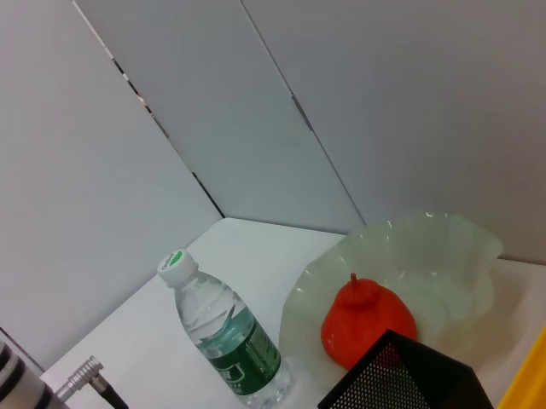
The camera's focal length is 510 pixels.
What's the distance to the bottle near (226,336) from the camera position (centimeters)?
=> About 47.0 centimeters
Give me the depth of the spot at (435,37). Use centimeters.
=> About 40.9 centimeters
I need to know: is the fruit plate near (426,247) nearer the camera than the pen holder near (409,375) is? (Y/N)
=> N
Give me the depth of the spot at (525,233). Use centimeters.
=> About 47.4 centimeters
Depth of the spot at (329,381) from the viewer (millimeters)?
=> About 437 millimeters
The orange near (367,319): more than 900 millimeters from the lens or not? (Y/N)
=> N
